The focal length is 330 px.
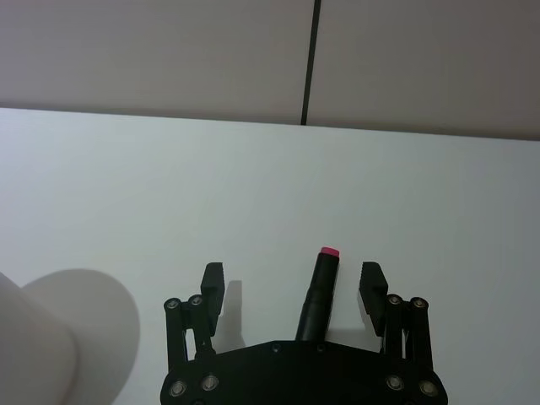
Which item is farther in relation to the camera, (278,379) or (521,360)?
(521,360)

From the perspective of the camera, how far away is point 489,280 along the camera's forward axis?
21.2 centimetres

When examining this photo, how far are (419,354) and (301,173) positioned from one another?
161 mm

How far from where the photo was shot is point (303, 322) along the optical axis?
0.606 ft

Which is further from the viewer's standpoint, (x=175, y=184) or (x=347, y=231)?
(x=175, y=184)

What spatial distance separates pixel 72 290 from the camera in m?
0.207

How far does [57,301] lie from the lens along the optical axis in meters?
0.202

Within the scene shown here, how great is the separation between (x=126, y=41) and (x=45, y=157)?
0.387 feet

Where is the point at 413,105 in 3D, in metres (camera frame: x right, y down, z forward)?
(0.116, -0.079, 0.270)

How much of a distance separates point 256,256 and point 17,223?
17.4 centimetres

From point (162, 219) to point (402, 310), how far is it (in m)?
0.168

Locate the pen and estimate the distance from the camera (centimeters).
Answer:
(319,287), 19.5 centimeters

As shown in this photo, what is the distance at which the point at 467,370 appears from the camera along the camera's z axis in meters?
0.181

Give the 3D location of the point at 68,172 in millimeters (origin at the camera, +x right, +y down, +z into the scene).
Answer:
(-162, -24, 263)

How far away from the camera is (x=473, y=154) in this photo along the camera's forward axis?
278mm

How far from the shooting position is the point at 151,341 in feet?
0.620

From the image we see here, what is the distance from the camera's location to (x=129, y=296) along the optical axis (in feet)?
0.669

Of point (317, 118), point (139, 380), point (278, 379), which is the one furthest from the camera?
point (317, 118)
